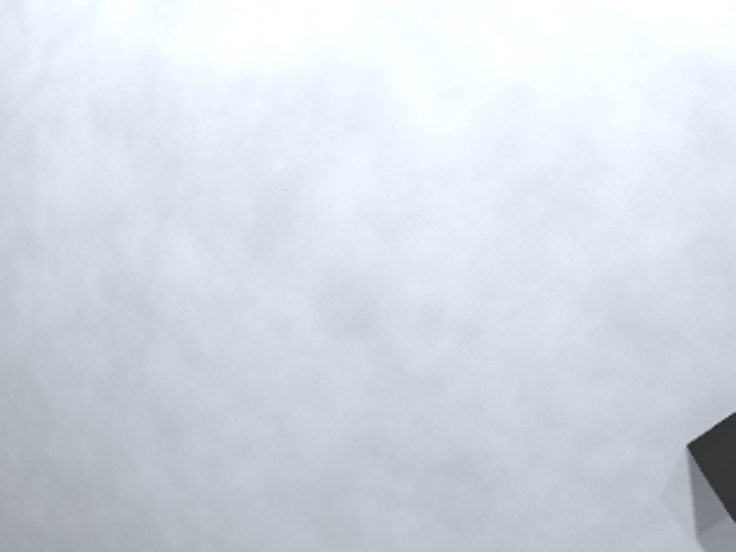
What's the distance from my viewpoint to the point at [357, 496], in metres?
0.328
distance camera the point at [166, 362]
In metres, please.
0.346
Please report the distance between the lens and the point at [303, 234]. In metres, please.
0.314
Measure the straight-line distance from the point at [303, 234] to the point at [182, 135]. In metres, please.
0.091
